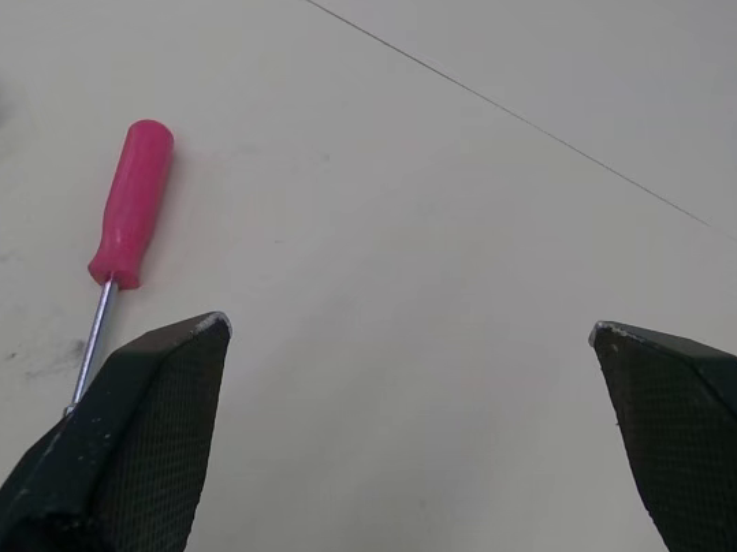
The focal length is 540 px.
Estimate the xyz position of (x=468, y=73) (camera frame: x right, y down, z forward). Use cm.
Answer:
(6.0, -12.2, 32.6)

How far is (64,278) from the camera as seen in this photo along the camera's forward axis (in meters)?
0.22

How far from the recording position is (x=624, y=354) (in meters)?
0.09

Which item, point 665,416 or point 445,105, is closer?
point 665,416

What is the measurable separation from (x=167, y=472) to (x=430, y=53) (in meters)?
0.31

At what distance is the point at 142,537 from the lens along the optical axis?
6.2cm

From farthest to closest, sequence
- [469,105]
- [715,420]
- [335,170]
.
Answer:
[469,105] → [335,170] → [715,420]

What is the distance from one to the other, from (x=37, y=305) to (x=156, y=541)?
0.18m

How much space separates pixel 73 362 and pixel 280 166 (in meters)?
0.13

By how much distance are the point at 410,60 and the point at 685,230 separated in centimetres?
18.3

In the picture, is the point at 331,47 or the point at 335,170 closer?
the point at 335,170

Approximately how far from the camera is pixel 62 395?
0.20m

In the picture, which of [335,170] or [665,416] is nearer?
[665,416]

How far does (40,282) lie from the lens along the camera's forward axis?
21.9 centimetres

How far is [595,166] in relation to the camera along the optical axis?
0.30 m

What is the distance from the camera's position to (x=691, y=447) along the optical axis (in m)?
0.07

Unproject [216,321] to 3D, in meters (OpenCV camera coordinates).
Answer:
(-0.027, 0.008, 0.094)

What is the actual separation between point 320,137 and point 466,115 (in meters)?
0.09

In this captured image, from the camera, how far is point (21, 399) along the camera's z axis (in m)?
0.19

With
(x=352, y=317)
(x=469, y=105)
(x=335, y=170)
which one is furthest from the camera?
(x=469, y=105)

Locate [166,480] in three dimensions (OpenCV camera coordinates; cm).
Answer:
(-2.6, 2.7, 6.8)

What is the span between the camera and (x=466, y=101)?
0.31 meters

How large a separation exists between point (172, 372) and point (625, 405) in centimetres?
7.3
